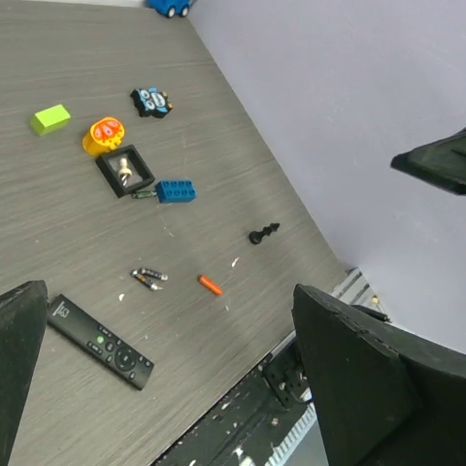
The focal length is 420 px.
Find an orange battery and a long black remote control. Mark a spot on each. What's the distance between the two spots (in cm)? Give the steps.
Orange battery: at (205, 281), depth ≈ 65.1 cm
Long black remote control: at (71, 320), depth ≈ 49.8 cm
Difference in the image plane ≈ 17.3 cm
Depth difference = 65.1 − 49.8 = 15.3 cm
Total distance = √(difference in the image plane² + depth difference²) = √(17.3² + 15.3²) = 23.1 cm
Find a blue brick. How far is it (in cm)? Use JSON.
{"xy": [174, 189], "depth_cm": 67.7}
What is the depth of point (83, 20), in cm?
75.3
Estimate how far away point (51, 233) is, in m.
0.55
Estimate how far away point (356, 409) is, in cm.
9.5
